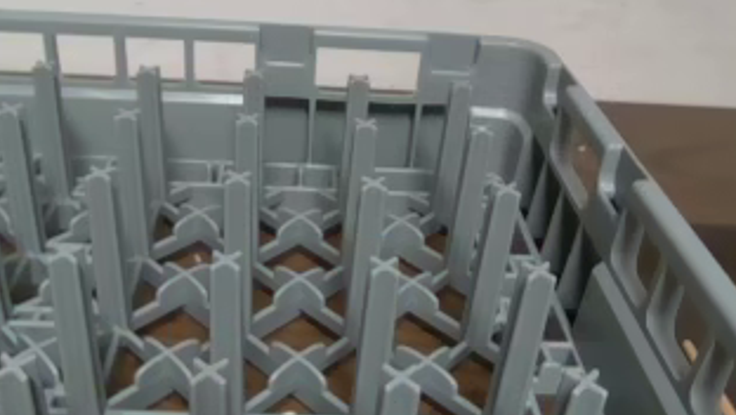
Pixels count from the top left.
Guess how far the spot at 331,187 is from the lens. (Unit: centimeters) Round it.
46 cm.
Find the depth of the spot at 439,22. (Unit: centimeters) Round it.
59 cm.
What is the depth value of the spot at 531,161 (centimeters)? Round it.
43 cm.
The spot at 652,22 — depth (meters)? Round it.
0.60 m.
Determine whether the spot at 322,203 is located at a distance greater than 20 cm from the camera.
Yes.
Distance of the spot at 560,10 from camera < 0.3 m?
No.
